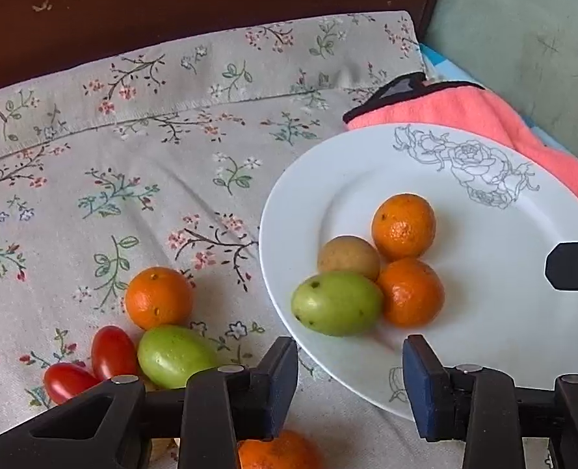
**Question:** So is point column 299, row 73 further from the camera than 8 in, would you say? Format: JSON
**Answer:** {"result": true}

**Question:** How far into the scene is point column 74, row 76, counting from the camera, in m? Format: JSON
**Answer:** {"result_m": 0.303}

